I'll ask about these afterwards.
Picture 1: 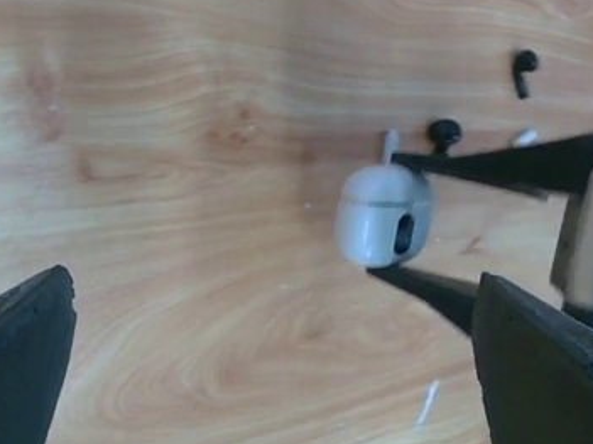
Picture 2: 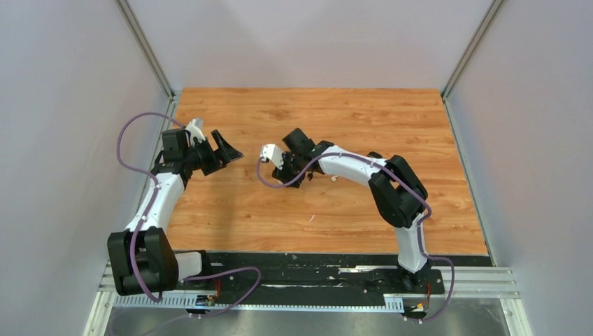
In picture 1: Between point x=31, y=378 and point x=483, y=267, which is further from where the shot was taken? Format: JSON {"value": "point x=483, y=267"}
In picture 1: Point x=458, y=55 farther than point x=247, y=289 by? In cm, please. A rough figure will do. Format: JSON {"value_cm": 9}
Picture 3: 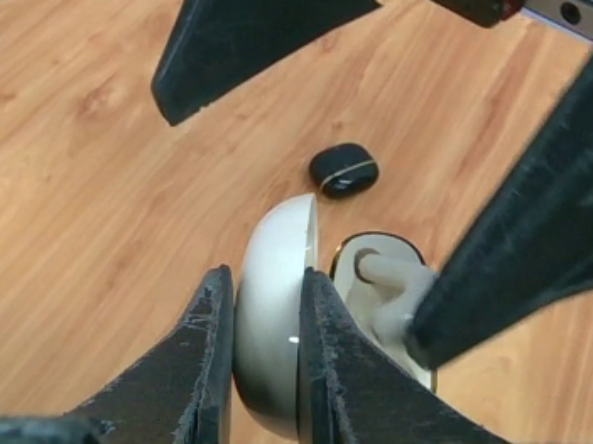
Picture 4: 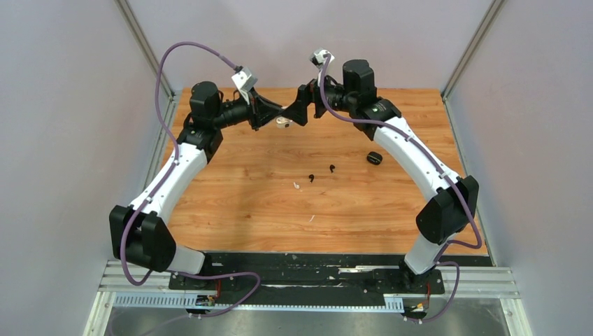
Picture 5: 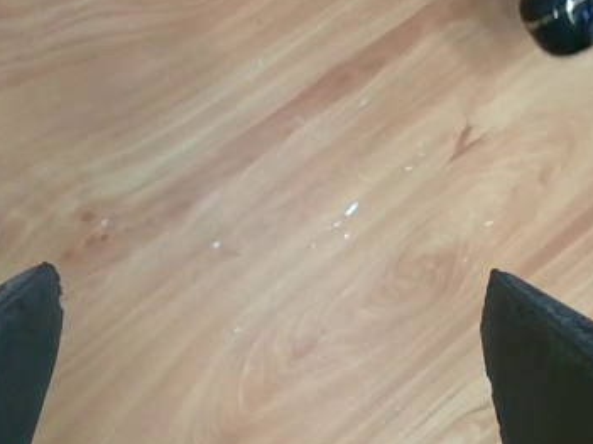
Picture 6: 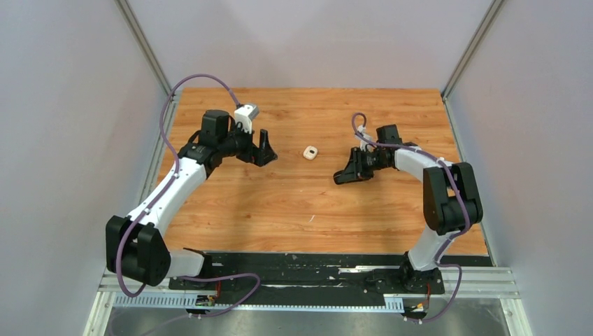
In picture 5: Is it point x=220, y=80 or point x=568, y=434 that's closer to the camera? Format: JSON {"value": "point x=568, y=434"}
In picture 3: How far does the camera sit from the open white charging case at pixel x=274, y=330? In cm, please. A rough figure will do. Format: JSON {"value_cm": 13}
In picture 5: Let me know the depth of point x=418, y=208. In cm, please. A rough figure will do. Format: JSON {"value_cm": 37}
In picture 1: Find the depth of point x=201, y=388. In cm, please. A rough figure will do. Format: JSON {"value_cm": 32}
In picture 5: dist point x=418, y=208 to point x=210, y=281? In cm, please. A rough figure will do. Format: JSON {"value_cm": 11}
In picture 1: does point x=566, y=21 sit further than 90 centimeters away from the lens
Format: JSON {"value": false}
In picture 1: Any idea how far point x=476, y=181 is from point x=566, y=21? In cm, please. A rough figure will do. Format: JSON {"value_cm": 25}
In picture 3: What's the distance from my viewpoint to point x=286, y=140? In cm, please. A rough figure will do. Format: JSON {"value_cm": 62}
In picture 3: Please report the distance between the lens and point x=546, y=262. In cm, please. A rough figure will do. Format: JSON {"value_cm": 12}
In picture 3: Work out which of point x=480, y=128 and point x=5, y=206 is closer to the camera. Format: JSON {"value": "point x=5, y=206"}
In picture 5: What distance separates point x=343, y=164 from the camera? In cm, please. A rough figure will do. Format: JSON {"value_cm": 36}
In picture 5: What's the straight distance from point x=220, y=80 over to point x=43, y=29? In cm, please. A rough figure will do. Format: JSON {"value_cm": 8}
